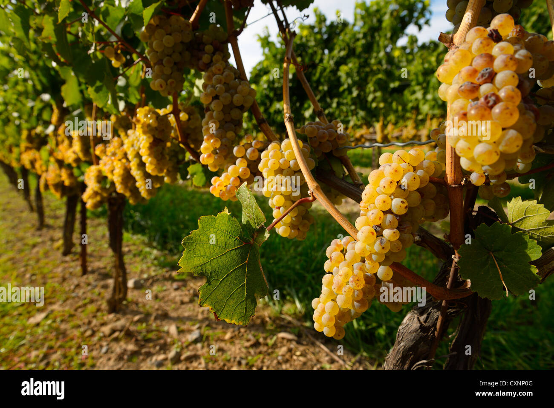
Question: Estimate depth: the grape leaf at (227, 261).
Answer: 39.1 cm

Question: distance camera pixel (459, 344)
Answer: 48.6 cm

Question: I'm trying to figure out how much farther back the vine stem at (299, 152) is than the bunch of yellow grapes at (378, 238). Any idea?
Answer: 7.1 cm

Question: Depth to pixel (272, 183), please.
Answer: 42.4 cm

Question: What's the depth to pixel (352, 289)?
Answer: 35.6 cm

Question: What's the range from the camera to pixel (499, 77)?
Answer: 26.2 cm

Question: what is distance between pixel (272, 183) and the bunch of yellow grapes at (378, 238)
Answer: 14.2 cm

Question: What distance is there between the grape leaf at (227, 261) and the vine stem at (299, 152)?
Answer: 12.9 cm

